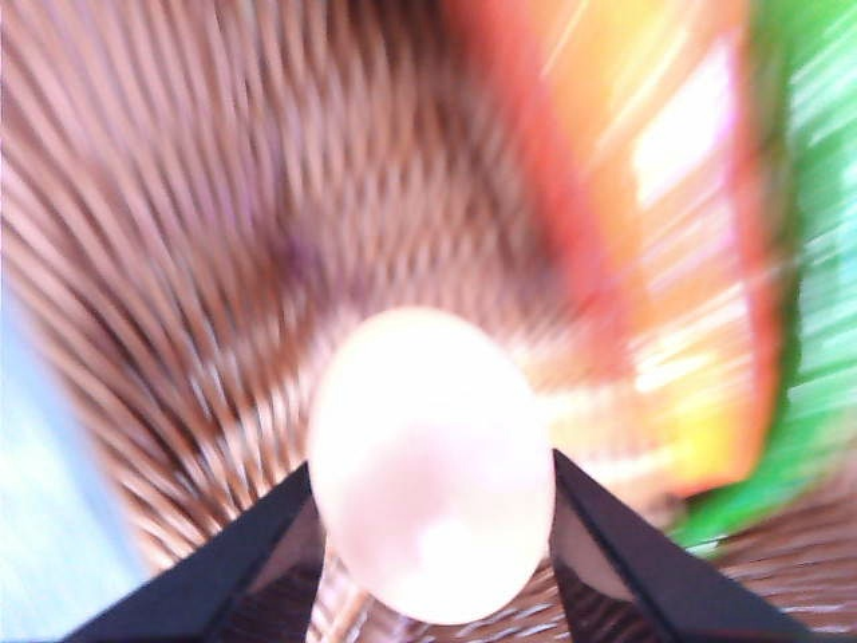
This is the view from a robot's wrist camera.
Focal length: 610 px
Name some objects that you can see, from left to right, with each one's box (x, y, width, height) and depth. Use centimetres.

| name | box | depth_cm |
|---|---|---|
| light blue object | [0, 292, 146, 350] | 15.1 |
| green plastic bag | [672, 0, 185, 555] | 11.4 |

